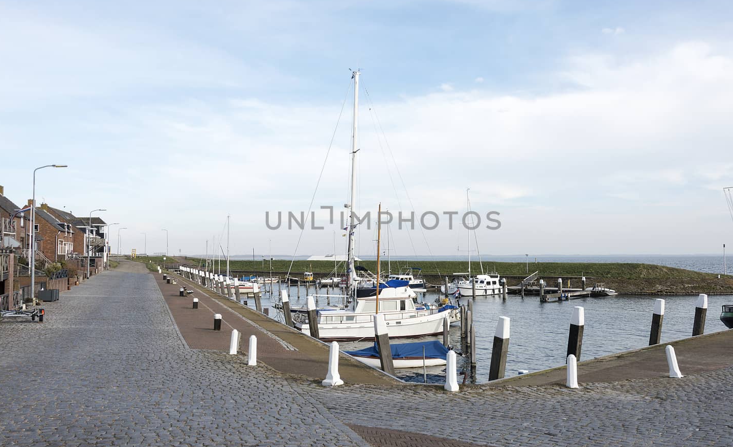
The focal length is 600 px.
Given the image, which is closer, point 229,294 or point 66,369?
point 66,369

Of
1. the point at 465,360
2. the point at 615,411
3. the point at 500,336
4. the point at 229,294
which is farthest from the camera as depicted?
the point at 229,294

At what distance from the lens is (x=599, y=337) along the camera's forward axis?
38385 millimetres

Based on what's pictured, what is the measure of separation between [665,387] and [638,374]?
187 centimetres

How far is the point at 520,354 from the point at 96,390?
2401 centimetres

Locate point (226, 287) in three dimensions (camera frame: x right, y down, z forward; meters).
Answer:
(-14.91, 6.81, 64.05)

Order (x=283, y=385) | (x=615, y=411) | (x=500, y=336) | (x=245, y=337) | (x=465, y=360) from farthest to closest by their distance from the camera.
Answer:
(x=465, y=360) > (x=245, y=337) > (x=500, y=336) > (x=283, y=385) > (x=615, y=411)

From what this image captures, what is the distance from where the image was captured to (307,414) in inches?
435

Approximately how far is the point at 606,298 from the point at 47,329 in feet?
206

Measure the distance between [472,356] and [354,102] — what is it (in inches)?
743

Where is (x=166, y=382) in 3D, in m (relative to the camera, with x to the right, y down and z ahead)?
(-4.61, 3.66, 13.88)

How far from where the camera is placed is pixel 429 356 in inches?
1010

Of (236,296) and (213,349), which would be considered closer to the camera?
(213,349)

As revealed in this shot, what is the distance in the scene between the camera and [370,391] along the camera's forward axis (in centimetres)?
1383

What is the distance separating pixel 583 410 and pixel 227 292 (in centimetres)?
5269

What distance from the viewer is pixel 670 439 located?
9.57 m

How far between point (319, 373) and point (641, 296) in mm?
67551

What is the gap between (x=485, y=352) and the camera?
109 feet

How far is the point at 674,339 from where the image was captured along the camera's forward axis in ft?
122

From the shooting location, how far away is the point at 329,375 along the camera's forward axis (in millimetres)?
14388

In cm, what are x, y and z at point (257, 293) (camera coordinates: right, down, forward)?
(-936, 603, 5168)

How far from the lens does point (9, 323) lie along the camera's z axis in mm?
26376
